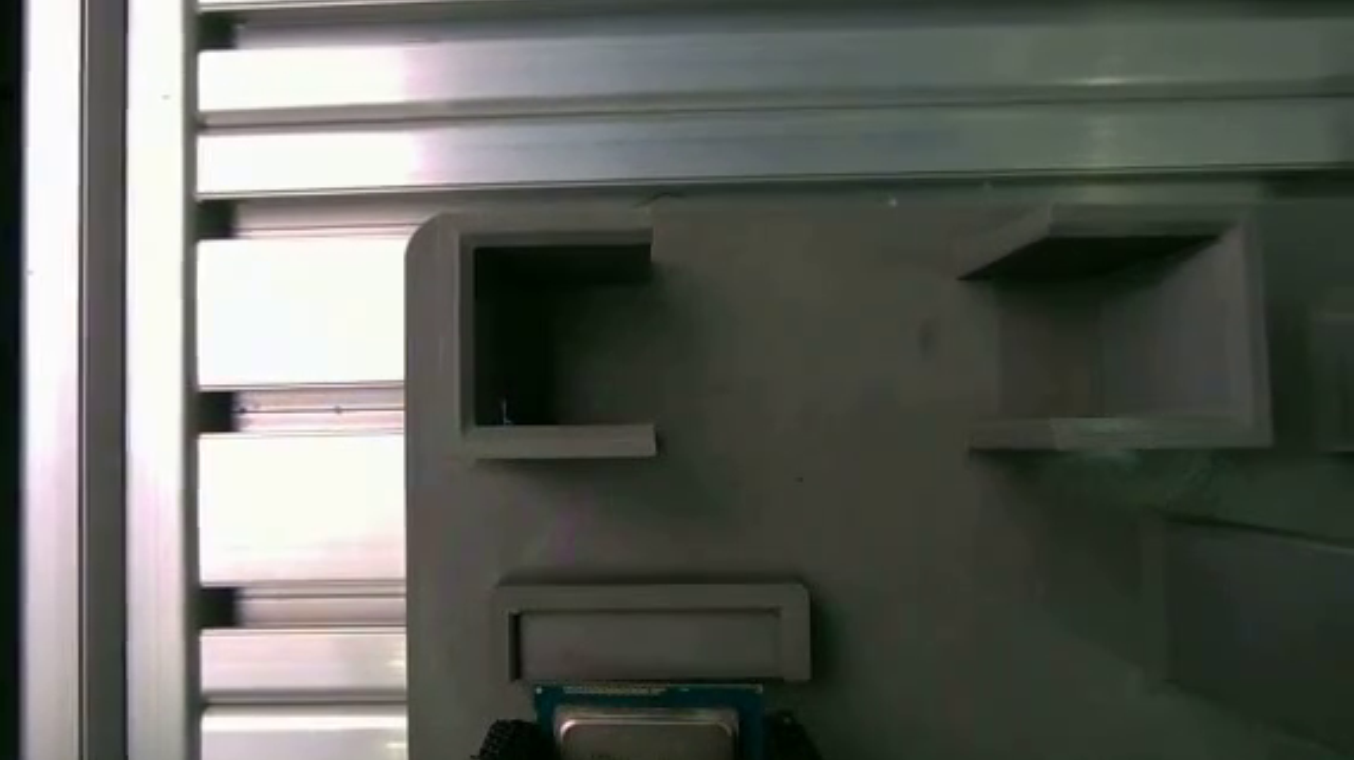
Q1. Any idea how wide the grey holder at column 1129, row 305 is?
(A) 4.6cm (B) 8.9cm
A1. (A)

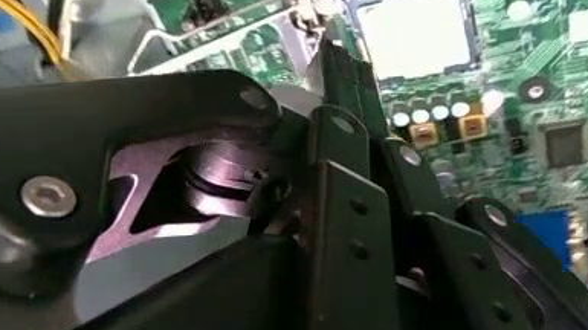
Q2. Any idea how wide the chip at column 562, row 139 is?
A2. 1.4cm

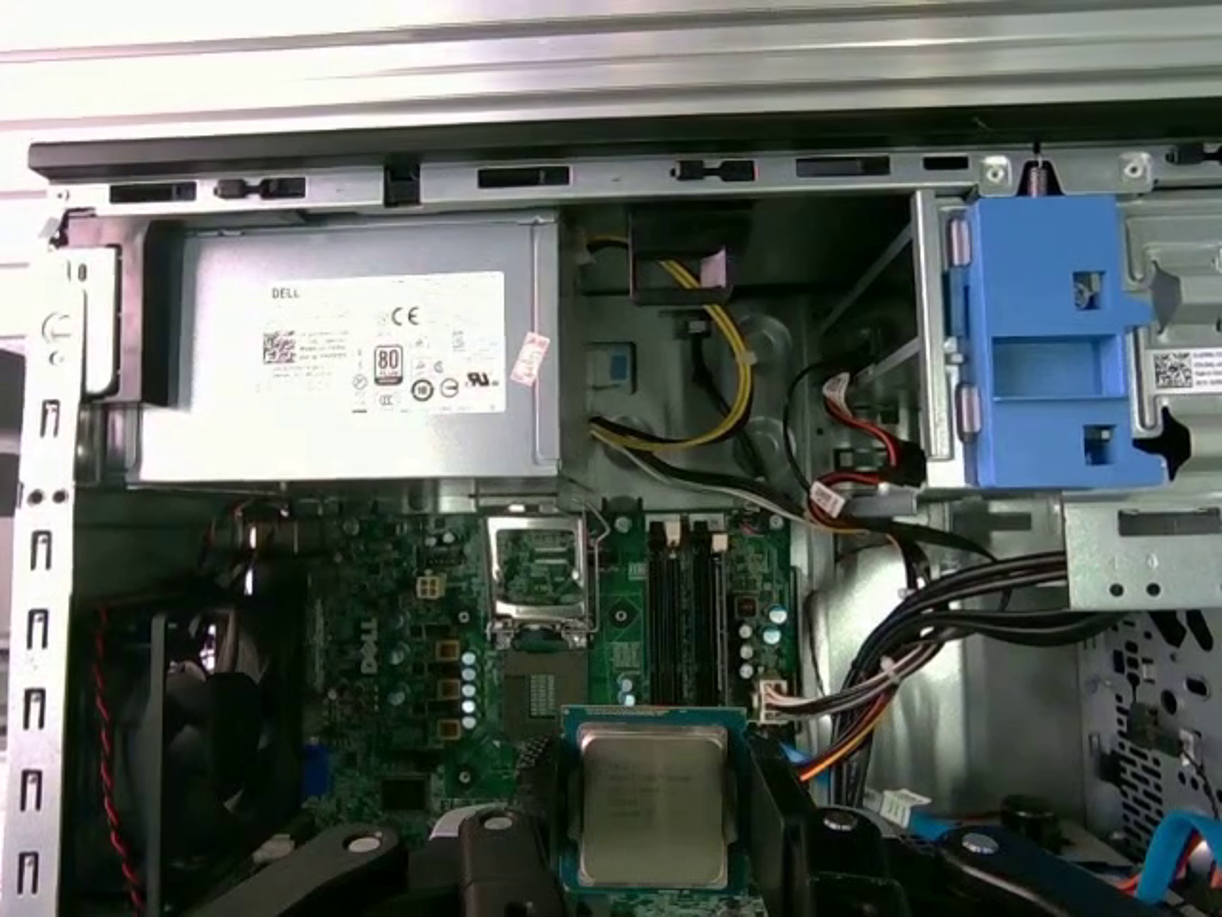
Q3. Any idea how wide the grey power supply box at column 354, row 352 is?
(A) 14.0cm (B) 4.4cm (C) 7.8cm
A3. (C)

